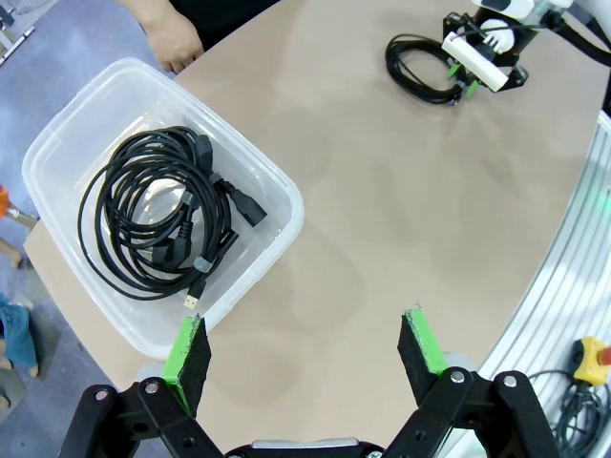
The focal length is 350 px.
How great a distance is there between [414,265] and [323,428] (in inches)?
8.75

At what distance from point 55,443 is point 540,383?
186.3 centimetres

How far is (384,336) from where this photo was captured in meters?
0.383

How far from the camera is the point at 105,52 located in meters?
1.657

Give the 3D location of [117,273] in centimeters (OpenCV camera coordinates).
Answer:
(-21.6, 4.5, 35.9)

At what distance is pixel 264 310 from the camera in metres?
0.393

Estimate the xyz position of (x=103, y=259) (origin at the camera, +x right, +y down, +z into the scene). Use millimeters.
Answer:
(-240, 29, 366)

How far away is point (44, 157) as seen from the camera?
1.136 feet

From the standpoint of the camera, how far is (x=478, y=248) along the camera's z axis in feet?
1.341

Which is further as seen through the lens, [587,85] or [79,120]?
[587,85]

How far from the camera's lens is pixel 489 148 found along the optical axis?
44.7 cm

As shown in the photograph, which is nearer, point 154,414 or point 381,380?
point 154,414

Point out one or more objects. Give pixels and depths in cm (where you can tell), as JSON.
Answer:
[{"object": "clear plastic bin", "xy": [285, 206]}, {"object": "loose coil", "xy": [416, 68], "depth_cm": 48.5}]

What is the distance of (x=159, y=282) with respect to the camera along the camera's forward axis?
0.366 m

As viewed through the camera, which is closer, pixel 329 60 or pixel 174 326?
pixel 174 326

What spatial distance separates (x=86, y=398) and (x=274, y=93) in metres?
0.466

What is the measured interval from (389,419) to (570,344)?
44.0 cm

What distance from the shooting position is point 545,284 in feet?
1.762
